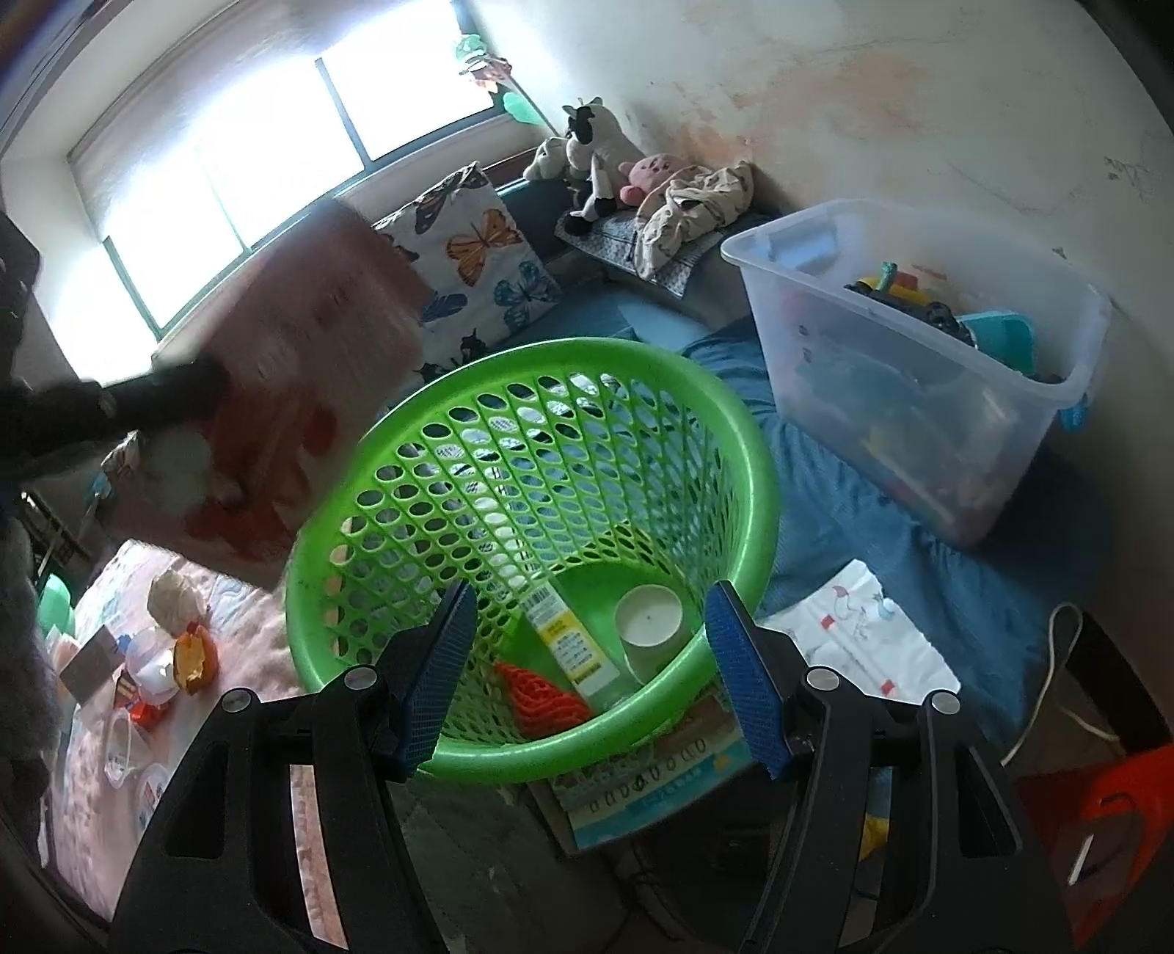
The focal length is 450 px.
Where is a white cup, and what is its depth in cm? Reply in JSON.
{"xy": [654, 630], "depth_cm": 31.2}
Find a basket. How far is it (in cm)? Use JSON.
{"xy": [601, 465], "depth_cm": 35.2}
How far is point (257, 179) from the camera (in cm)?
128.6
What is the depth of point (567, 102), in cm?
108.2
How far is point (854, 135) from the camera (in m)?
0.453
